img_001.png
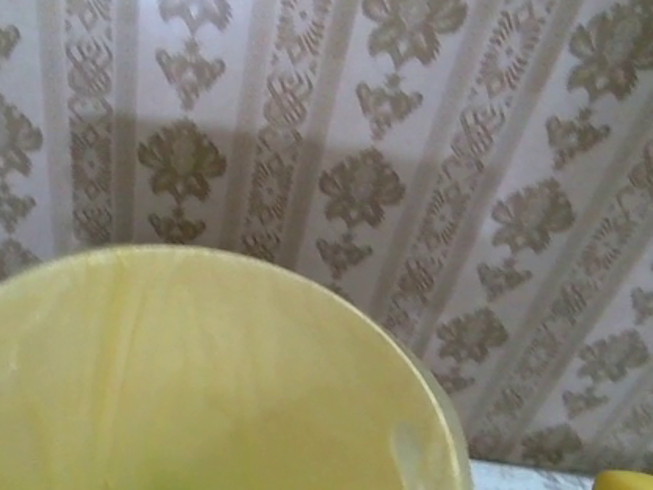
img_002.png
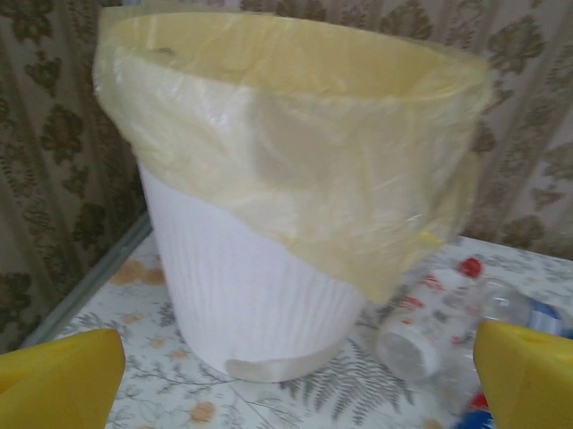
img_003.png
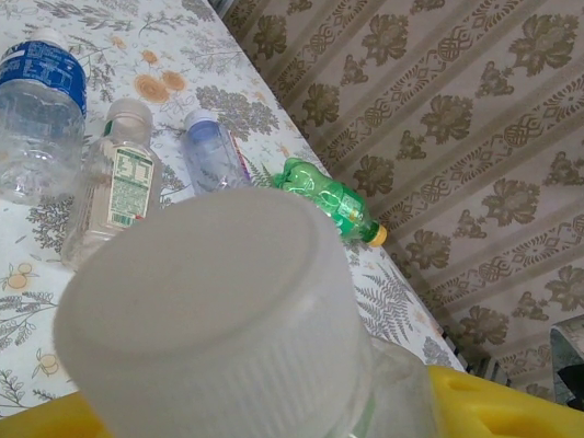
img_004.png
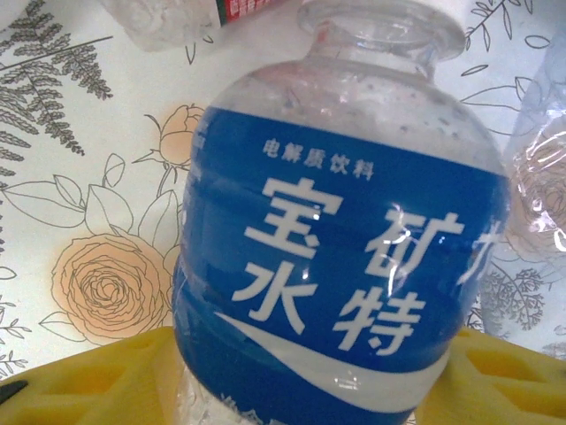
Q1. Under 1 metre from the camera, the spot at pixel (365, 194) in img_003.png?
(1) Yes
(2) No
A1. (1)

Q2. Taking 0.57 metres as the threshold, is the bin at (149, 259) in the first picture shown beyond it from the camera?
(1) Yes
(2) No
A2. (2)

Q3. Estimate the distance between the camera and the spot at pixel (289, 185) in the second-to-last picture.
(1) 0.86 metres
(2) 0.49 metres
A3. (2)

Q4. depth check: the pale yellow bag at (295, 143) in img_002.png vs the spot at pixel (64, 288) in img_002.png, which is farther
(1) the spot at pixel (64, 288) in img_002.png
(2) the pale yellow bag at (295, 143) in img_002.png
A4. (1)

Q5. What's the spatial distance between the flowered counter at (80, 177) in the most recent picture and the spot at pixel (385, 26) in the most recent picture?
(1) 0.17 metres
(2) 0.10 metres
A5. (2)

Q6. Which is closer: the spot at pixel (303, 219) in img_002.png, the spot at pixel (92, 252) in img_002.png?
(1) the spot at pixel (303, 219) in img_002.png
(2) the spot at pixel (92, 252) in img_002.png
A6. (1)

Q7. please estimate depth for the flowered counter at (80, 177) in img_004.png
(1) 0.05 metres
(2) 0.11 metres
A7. (2)

